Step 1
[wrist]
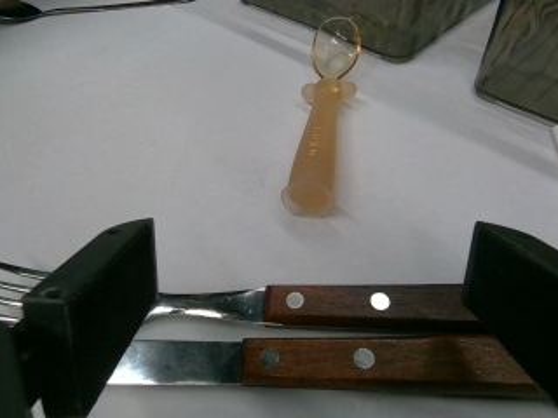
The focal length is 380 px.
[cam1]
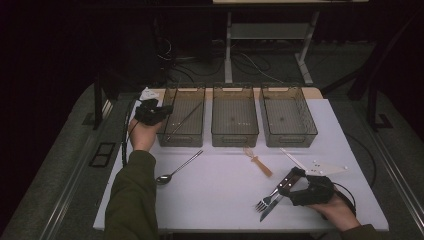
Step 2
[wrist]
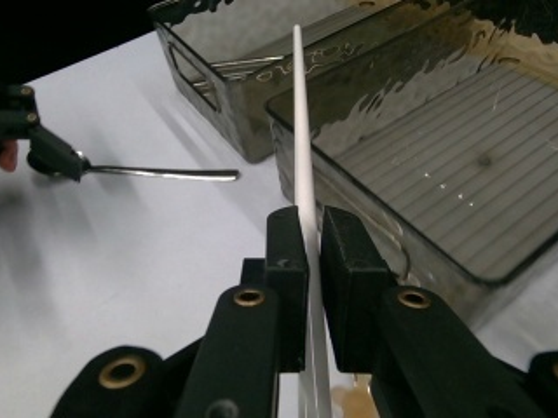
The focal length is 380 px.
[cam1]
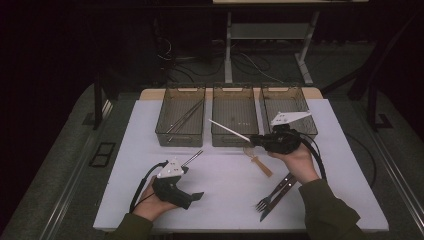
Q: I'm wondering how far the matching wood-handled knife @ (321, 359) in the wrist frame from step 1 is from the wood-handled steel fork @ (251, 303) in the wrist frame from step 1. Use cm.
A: 3.0
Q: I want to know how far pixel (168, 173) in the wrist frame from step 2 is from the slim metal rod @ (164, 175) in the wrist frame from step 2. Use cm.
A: 0.3
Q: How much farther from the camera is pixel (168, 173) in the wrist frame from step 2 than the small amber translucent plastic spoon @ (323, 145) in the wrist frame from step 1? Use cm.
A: 14.6
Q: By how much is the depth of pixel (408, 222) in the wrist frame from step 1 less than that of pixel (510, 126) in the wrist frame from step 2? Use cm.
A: 14.3
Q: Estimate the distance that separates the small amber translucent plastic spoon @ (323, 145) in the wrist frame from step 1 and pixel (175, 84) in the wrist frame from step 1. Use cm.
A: 11.3
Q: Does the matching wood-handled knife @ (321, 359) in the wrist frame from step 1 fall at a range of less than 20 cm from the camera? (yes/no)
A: Yes.
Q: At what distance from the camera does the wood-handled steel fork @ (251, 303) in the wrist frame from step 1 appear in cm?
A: 12.7
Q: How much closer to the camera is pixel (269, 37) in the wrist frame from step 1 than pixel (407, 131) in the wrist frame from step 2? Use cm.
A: 5.6
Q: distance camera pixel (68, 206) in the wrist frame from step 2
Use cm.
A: 29.8
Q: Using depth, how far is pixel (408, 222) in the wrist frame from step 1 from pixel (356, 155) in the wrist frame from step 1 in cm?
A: 4.1
